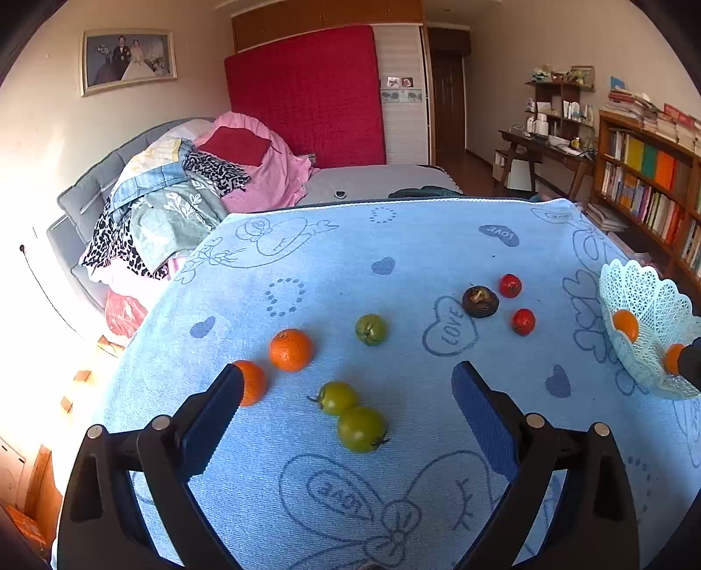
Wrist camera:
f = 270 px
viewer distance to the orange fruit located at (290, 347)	0.217 m.
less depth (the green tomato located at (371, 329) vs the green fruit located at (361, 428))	The green fruit.
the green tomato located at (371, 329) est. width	0.028 m.
